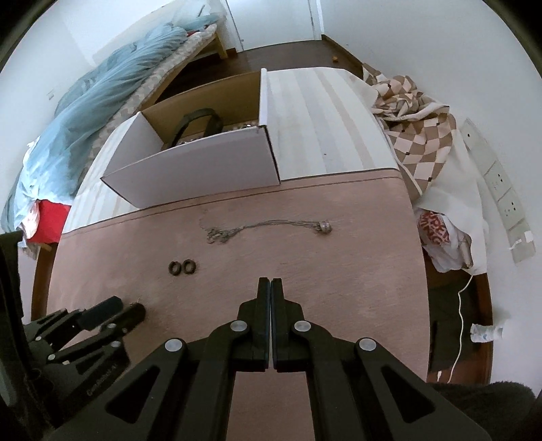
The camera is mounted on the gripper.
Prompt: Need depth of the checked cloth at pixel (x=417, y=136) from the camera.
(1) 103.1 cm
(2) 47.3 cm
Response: (2) 47.3 cm

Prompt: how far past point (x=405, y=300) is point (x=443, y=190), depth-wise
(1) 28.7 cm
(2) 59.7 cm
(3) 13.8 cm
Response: (1) 28.7 cm

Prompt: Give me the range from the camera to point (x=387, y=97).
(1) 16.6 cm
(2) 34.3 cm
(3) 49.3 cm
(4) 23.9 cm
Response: (3) 49.3 cm

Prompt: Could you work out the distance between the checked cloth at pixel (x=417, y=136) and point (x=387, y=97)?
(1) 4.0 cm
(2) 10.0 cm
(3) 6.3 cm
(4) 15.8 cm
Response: (4) 15.8 cm

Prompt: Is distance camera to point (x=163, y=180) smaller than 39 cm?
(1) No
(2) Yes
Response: (2) Yes

